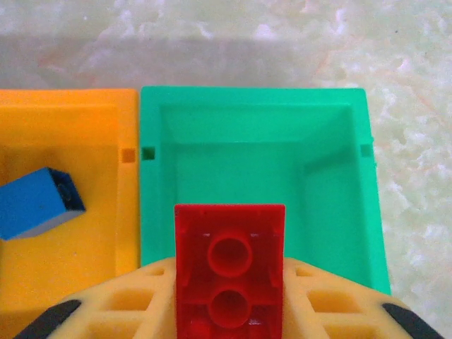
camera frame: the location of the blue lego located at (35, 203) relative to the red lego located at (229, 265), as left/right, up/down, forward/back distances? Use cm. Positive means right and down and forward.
[-11.8, -0.8, +8.5]
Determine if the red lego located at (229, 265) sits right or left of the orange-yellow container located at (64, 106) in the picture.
right
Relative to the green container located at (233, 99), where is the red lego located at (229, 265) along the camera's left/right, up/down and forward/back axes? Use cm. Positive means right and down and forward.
[-0.3, +6.5, -5.9]
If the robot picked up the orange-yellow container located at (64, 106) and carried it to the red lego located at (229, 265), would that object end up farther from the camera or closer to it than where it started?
closer
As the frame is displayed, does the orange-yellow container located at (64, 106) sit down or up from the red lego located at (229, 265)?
up
